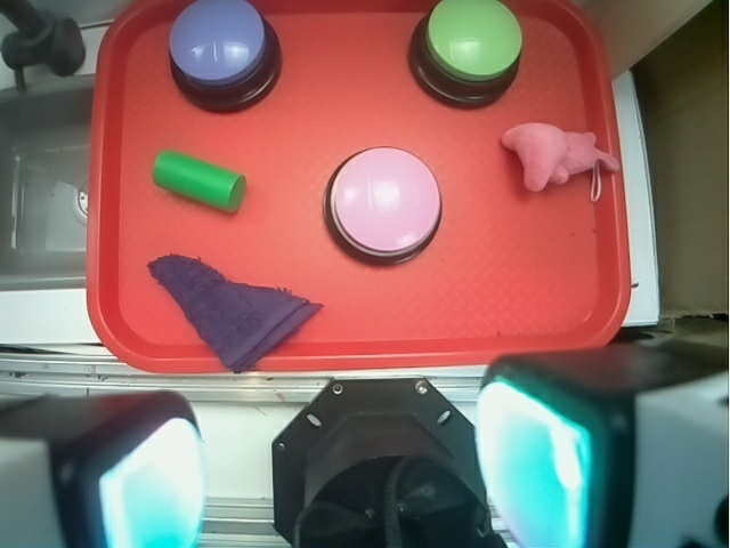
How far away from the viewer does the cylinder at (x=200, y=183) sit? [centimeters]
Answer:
About 26.9 centimeters.
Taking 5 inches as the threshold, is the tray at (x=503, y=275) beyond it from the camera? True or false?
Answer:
True.
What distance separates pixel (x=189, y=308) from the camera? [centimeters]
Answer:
About 27.4 centimeters.
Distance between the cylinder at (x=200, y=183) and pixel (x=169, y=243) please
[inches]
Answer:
About 2.2 inches.
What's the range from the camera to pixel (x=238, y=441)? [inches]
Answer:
About 11.2 inches.
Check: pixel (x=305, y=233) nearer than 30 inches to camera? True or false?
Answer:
True.
